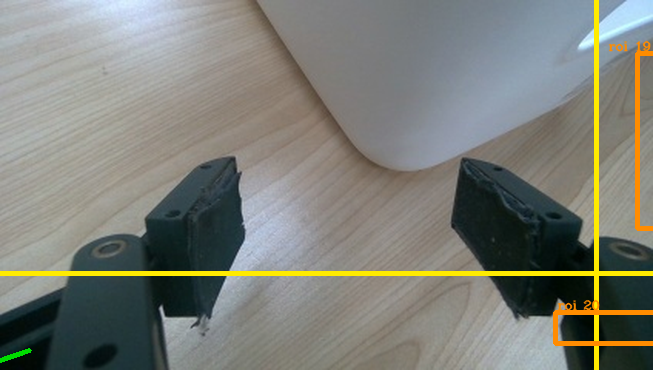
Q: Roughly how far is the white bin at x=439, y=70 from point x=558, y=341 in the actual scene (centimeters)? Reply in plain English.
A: The real-world distance between the white bin at x=439, y=70 and point x=558, y=341 is approximately 14.0 centimeters.
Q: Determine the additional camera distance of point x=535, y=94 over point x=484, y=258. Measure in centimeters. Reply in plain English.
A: The front-to-back separation from point x=484, y=258 back to point x=535, y=94 is 5.7 centimeters.
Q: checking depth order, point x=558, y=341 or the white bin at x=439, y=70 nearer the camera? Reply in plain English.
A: Weighing point x=558, y=341 against the white bin at x=439, y=70 for camera distance, the nearer is the white bin at x=439, y=70.
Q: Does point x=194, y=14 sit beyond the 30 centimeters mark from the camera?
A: no
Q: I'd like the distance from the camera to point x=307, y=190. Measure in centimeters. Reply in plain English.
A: Looking through the camera, point x=307, y=190 is about 17.0 centimeters away.
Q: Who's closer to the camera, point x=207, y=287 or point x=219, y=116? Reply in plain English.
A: Looking at point x=207, y=287 and point x=219, y=116, the camera sits closer to point x=207, y=287.
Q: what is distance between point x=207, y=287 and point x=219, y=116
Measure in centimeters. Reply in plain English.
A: The distance of point x=207, y=287 from point x=219, y=116 is about 12.2 centimeters.
